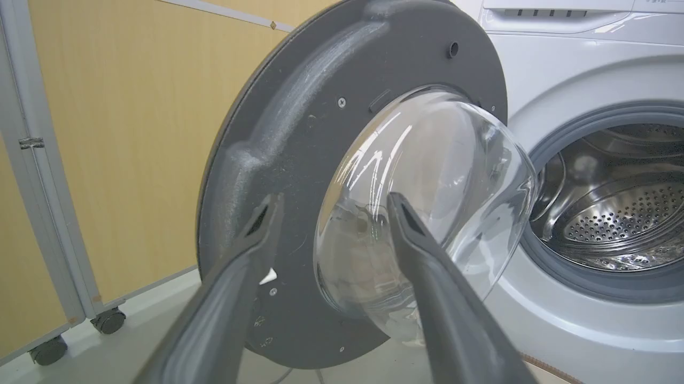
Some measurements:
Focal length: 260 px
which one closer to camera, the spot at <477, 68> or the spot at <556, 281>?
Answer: the spot at <477, 68>
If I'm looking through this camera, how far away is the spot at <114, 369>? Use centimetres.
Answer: 57.3 cm
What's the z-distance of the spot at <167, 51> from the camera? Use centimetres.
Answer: 48.8 cm
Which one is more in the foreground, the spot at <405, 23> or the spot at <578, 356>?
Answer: the spot at <405, 23>
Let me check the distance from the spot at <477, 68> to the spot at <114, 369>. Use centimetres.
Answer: 92.5 cm
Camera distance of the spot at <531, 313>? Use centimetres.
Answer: 50.6 cm
